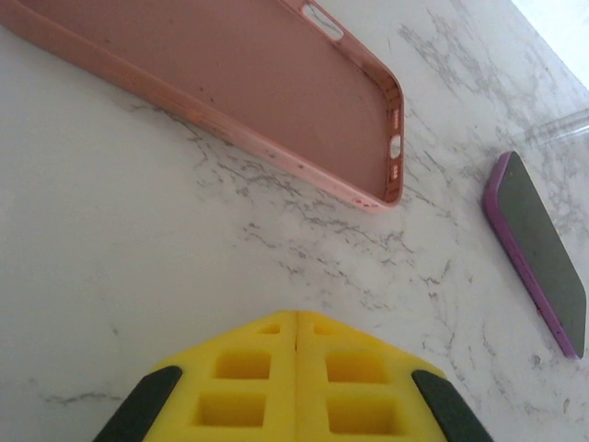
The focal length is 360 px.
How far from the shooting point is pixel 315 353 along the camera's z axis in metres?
0.07

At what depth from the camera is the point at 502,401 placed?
18.6cm

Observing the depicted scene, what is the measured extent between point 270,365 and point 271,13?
0.431 feet

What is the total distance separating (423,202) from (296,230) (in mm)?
87

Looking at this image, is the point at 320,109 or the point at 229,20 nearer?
the point at 229,20

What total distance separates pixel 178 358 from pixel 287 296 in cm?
5.4

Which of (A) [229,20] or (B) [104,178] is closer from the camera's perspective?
(B) [104,178]

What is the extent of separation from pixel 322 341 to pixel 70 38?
3.59 inches

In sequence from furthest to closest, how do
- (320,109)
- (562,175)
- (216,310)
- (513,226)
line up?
(562,175), (513,226), (320,109), (216,310)

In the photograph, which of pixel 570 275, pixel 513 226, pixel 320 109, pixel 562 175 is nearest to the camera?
pixel 320 109

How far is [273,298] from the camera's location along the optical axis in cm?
11.5

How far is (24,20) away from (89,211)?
0.149ft

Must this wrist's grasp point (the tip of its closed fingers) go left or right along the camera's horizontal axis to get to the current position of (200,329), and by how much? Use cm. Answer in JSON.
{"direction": "left", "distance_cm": 2.6}

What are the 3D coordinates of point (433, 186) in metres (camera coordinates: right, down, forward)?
(0.075, -0.018, 0.193)

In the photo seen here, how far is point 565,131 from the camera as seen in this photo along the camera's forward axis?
1.354ft

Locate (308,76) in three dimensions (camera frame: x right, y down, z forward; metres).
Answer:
(0.006, -0.058, 0.147)

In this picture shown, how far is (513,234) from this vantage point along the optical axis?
0.22m

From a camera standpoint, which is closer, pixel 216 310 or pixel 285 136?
pixel 216 310

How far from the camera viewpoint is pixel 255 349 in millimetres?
71

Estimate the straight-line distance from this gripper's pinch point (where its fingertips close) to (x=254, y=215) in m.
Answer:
0.04

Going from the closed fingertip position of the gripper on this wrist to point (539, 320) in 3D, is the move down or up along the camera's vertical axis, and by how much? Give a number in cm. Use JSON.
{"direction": "down", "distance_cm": 3.9}

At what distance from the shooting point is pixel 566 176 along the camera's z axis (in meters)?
0.37

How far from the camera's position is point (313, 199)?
0.14m

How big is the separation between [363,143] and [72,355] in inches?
5.19

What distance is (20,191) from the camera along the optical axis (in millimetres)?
80

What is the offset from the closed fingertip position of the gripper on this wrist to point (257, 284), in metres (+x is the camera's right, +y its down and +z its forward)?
(-0.012, -0.010, 0.017)

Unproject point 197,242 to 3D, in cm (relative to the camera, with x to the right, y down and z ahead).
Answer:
(-2.7, 0.7, 10.3)
